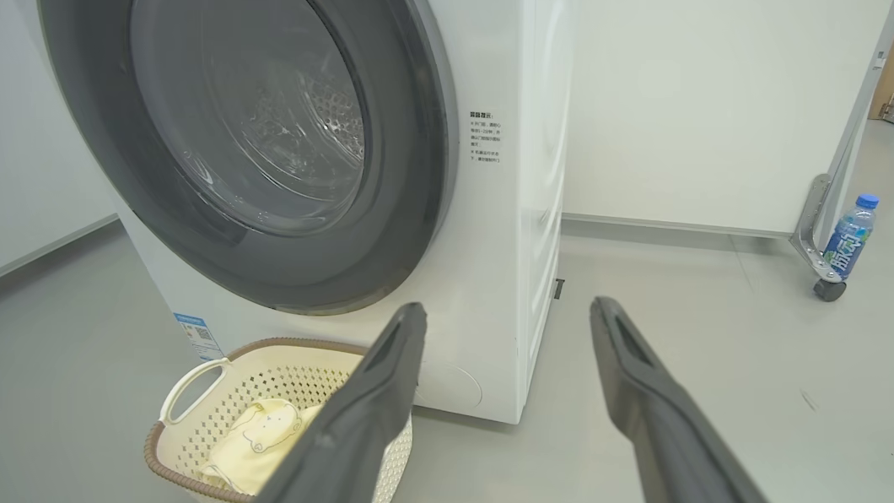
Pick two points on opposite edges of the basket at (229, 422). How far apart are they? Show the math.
Real size ≈ 21.8 cm
Edge pixels: (180, 486), (295, 338)
Size in pixels = √((295 − 180)² + (486 − 338)²) = 187 px
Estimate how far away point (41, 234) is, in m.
0.957
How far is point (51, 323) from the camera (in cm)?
84.1
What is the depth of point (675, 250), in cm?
108.6
